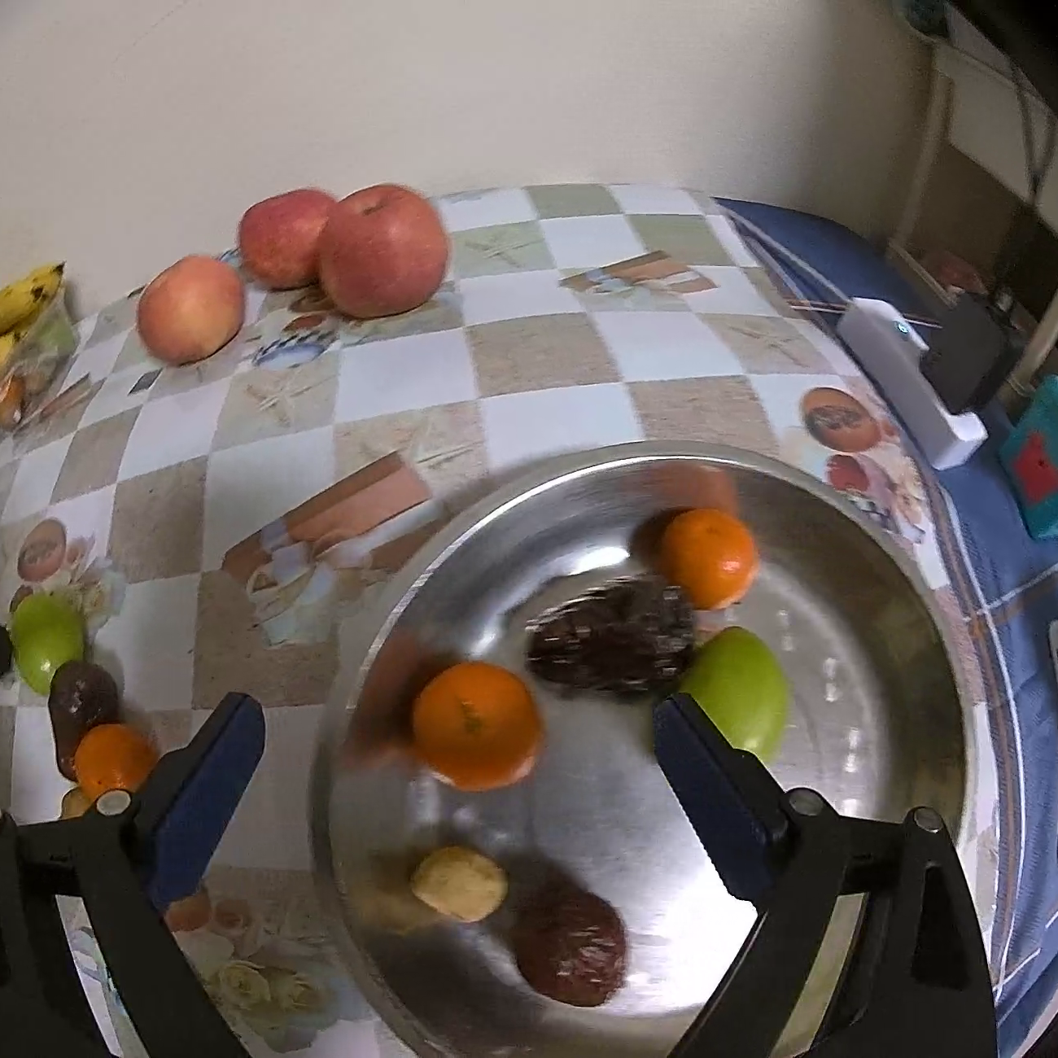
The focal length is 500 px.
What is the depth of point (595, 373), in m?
0.211
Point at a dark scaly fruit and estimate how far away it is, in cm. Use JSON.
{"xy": [613, 636], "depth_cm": 14.2}
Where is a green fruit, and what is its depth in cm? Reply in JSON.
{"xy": [739, 692], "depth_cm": 12.4}
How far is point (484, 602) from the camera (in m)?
0.171
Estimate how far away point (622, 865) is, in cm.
13.6
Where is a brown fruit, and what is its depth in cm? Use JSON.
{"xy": [568, 945], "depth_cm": 10.4}
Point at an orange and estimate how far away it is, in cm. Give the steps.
Location: (478, 725)
Opposite edges: (410, 726), (542, 726)
Span in pixels = 542 - 410 = 132 px
Physical span ≈ 3.8 cm
Depth = focal length × physical span / span in pixels = 500 × 3.8 / 132 = 14.4 cm
